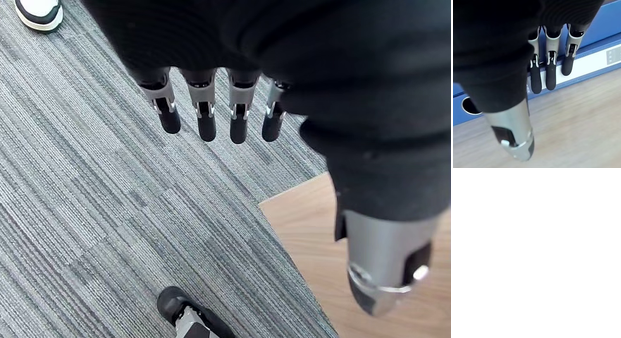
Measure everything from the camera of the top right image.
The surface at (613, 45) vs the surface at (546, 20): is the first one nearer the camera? No
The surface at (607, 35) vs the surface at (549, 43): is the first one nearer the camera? No
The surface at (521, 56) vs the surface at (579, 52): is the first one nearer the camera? Yes
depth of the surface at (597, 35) 13.7 centimeters
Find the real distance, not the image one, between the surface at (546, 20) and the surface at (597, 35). 10.8 centimeters
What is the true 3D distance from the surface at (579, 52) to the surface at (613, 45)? 4.3 centimeters
